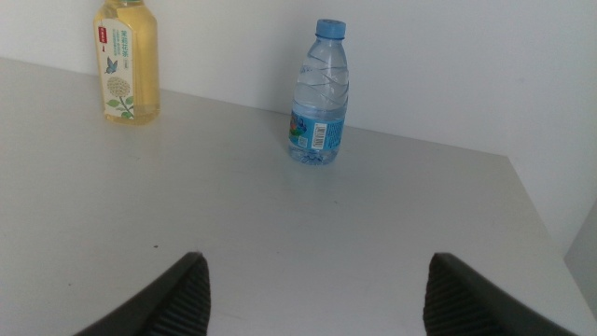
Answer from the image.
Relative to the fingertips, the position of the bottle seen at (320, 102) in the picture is higher.
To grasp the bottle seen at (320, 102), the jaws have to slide right.
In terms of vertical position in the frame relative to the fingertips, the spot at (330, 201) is further up.
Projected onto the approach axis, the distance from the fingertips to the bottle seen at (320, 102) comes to 0.38 meters.
